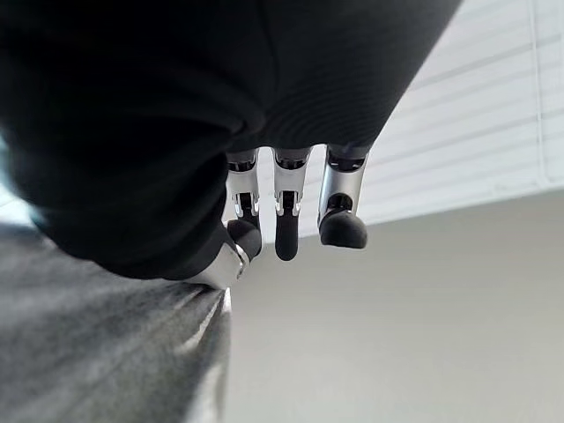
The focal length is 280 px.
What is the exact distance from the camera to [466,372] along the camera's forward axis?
1.504 ft

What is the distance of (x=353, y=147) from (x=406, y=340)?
533 millimetres

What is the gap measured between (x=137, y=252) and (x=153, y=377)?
35 mm

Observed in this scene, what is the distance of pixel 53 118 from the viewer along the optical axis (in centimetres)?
4.9

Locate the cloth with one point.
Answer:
(105, 352)

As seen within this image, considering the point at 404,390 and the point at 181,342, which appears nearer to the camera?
the point at 181,342

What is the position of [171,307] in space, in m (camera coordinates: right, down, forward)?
(-0.030, 0.026, 0.087)

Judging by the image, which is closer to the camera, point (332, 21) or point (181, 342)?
point (332, 21)

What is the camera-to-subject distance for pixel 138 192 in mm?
58

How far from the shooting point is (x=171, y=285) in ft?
0.293

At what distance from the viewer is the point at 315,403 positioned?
0.557 m

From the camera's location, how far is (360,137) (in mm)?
95

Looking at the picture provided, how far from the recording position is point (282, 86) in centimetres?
6.7

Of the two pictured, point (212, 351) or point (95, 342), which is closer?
point (95, 342)

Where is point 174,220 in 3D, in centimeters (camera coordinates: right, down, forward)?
(-2.3, -0.1, 6.9)

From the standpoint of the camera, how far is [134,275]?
2.95 inches

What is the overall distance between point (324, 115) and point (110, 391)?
0.092 meters

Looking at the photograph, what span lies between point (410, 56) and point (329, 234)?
7.1cm
